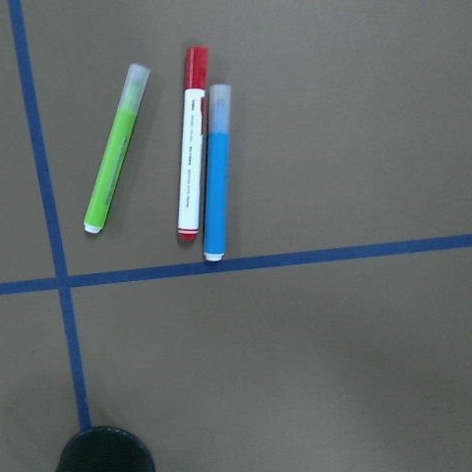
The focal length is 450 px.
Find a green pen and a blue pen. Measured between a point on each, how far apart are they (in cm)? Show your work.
Green pen: pixel (137, 76), depth ≈ 35.0 cm
Blue pen: pixel (220, 92), depth ≈ 34.6 cm
Gap in the image plane ≈ 6.6 cm
Depth gap = 35.0 − 34.6 = 0.4 cm
Straight-line distance = √(gap in the image plane² + depth gap²) = √(6.6² + 0.4²) = 6.6 cm
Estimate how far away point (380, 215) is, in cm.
35.1
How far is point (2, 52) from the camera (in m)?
0.37
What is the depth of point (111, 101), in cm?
36.2
